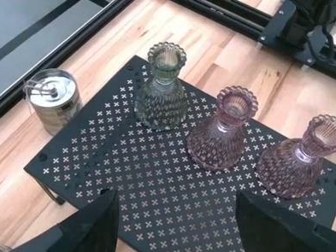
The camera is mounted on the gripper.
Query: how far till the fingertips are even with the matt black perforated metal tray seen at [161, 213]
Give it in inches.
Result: 6.4in
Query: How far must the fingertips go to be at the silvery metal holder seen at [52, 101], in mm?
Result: 360mm
